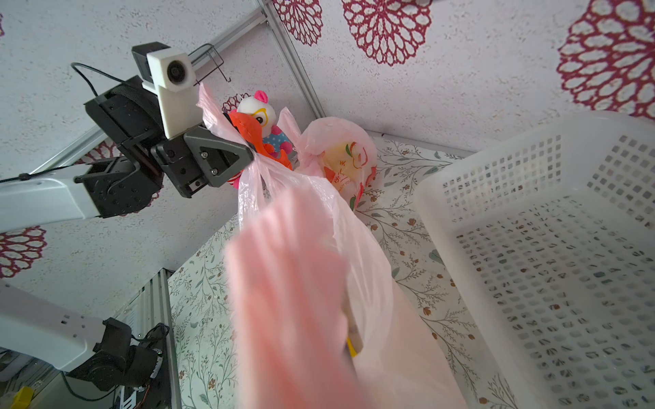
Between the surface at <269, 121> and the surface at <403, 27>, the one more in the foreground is the surface at <403, 27>.
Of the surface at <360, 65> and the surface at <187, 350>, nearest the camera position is the surface at <187, 350>.
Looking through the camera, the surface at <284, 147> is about 73.7cm away.
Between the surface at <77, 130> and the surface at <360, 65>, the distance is 69.2cm.
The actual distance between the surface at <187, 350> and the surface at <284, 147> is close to 55.1cm.
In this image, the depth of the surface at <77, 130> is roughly 53.4cm.
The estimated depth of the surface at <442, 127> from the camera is 53.2cm.
